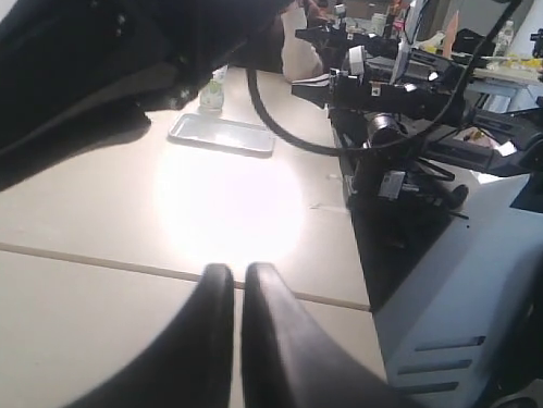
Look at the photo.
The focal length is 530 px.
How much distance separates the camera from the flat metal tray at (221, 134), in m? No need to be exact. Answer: Approximately 0.86 metres.
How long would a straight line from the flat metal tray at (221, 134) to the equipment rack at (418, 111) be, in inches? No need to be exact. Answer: I'd say 13 inches.
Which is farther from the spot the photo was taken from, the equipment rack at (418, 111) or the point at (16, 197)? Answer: The equipment rack at (418, 111) lies farther out.
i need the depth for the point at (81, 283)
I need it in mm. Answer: Approximately 480 millimetres.
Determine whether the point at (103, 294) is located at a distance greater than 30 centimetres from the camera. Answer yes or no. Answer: yes
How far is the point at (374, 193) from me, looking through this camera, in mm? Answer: I'd say 709 millimetres.
